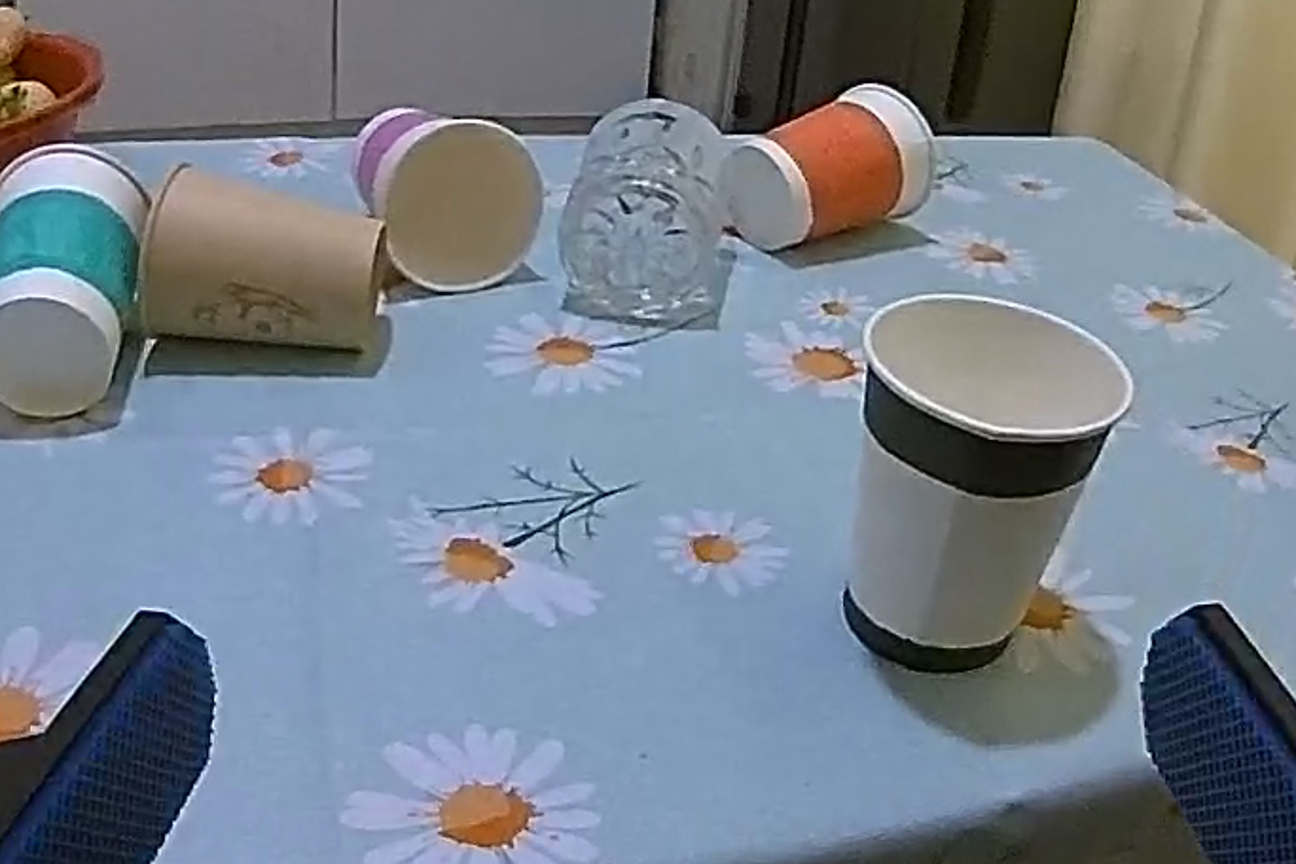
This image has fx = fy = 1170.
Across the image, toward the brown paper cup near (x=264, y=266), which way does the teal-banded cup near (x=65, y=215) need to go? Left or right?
right
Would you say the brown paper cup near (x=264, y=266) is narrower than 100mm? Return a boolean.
true
